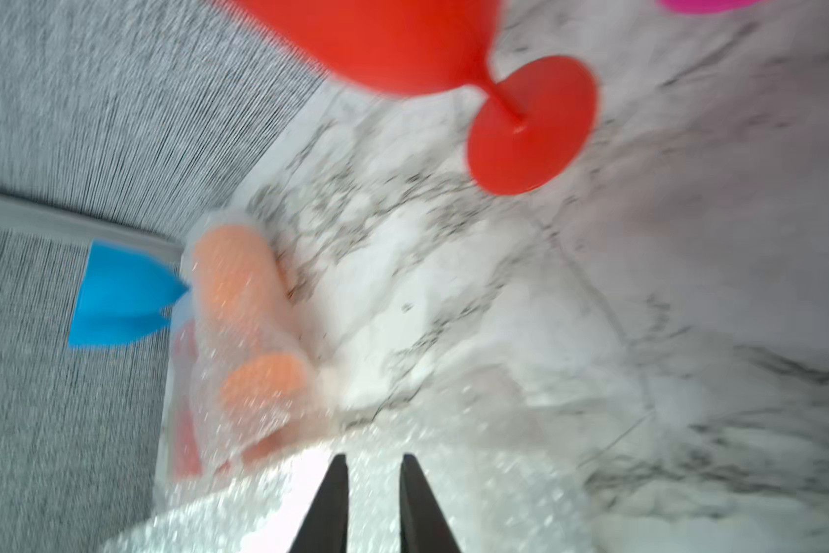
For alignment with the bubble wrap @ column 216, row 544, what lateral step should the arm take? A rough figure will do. 12 cm left
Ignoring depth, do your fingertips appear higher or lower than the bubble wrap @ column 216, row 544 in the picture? higher
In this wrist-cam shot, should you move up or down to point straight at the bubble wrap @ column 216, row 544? down
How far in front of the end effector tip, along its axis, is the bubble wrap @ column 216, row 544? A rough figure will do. 8 cm
